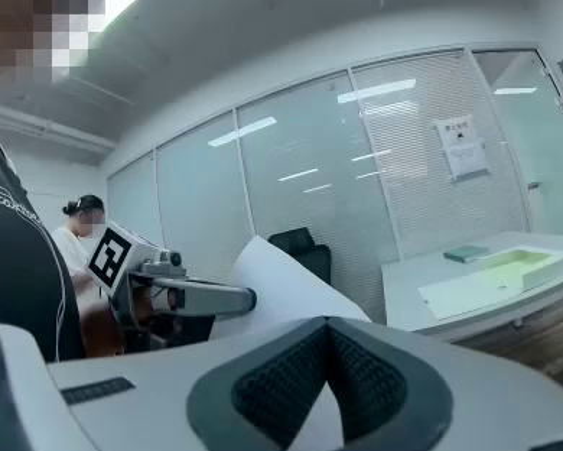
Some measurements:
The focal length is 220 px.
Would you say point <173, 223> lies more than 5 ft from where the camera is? yes
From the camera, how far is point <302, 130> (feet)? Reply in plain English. I'd estimate 6 ft.
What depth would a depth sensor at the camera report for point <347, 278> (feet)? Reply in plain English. 5 ft, roughly.
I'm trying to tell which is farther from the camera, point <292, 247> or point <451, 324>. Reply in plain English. Point <292, 247>, I'd say.
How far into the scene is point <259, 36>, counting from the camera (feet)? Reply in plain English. Approximately 6 ft.
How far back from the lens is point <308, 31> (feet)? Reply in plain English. About 6 ft from the camera.
